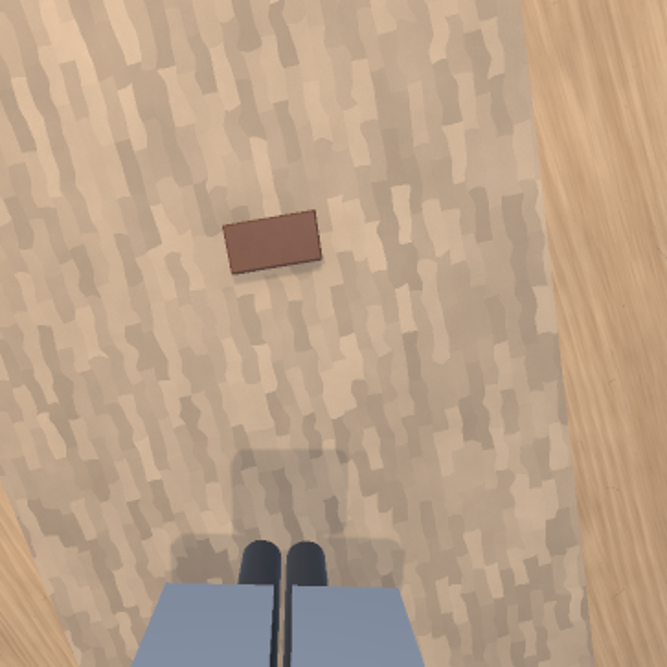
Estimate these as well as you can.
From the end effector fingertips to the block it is 8 in.
